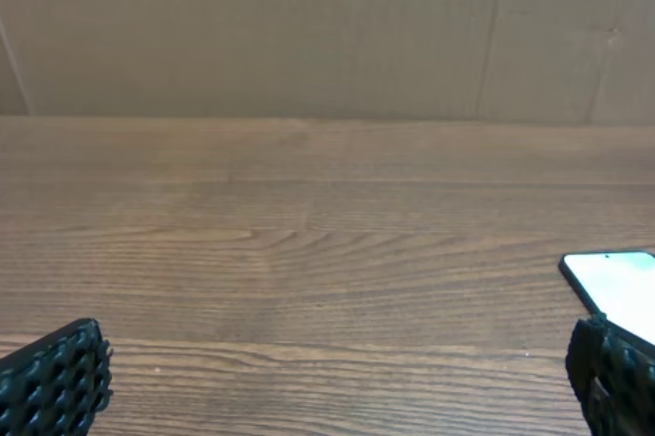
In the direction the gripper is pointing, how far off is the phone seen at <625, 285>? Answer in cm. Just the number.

19.5

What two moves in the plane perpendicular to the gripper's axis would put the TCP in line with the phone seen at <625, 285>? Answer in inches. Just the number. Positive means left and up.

(-8.5, -5.6)

